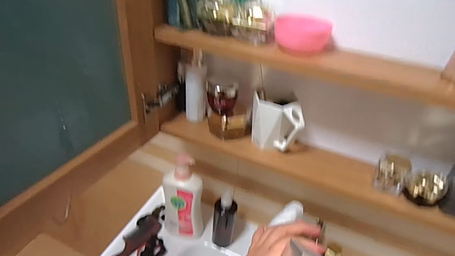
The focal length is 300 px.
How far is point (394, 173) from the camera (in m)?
0.492
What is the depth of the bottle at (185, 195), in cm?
74.7
